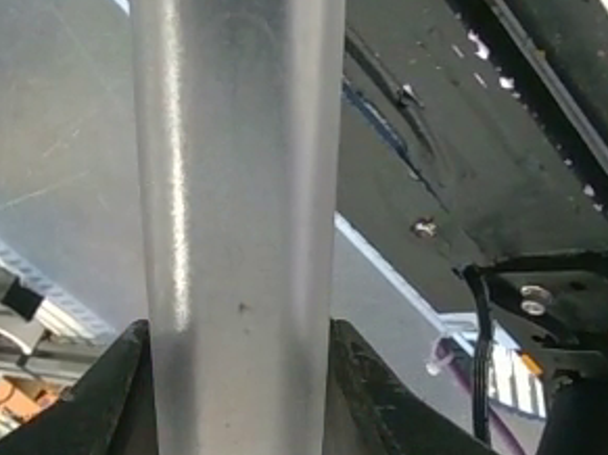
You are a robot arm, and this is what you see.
[INFO] camera depth of point (312, 318): 0.117 m.
[INFO] distance camera to point (379, 414): 0.098 m.
[INFO] point (224, 63) to point (571, 34) dist: 0.223 m.
[INFO] measured depth of point (3, 151): 0.513 m.
[INFO] point (606, 182) vs point (224, 63) farther: Point (606, 182).
[INFO] point (519, 21) depth (from camera): 0.301 m.
